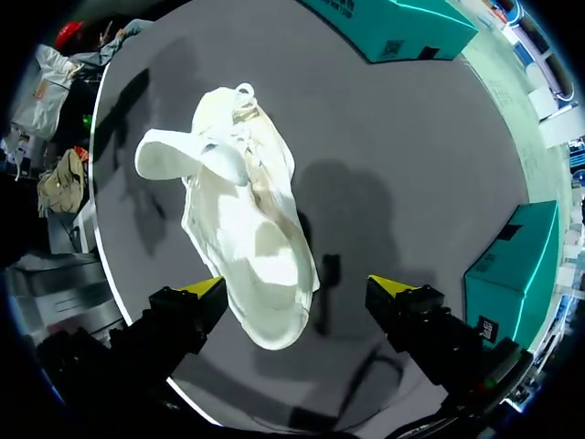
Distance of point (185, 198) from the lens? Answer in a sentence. It's roughly 24.0 cm from the lens.
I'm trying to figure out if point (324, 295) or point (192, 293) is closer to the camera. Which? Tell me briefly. Point (192, 293).
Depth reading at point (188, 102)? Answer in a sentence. I'd estimate 24.9 cm.
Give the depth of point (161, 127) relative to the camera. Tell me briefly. 24.8 cm from the camera.
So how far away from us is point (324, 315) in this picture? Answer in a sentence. It's roughly 23.0 cm from the lens.
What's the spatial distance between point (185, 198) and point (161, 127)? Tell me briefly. Approximately 14.3 cm.
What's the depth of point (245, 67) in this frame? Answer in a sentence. I'd estimate 25.0 cm.
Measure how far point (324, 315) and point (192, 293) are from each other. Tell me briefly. Roughly 20.7 cm.
